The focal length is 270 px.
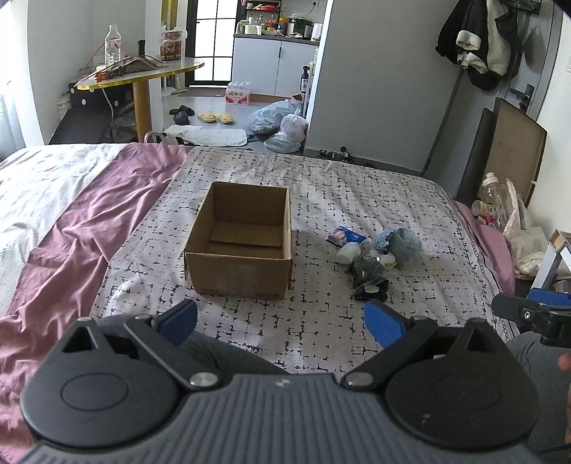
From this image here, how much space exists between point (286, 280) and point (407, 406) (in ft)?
1.11

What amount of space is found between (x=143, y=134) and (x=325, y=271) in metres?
1.04

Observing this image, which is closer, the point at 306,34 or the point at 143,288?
the point at 143,288

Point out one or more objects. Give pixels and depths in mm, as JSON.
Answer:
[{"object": "pink sheet", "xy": [89, 214], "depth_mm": 531}, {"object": "yellow table", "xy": [142, 75], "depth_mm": 684}, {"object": "blue packet", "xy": [346, 235], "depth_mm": 538}]

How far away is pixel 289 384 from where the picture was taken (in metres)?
0.06

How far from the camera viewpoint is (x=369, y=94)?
143.7 centimetres

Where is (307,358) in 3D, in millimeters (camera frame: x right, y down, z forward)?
(38, 178, 366)

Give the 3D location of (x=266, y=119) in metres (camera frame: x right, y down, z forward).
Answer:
(-0.109, -0.853, 1.767)

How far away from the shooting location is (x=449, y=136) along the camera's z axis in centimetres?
141.9

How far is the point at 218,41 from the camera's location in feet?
8.15

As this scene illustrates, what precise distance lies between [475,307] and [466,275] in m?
0.09

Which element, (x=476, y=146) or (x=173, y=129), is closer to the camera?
(x=476, y=146)

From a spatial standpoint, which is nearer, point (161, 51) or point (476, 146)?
point (476, 146)

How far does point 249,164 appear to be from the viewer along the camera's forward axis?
2.454 feet

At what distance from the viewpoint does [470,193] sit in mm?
794

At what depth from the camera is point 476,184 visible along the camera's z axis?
771mm

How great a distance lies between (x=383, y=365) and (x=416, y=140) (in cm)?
194.8

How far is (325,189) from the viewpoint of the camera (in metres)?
0.70
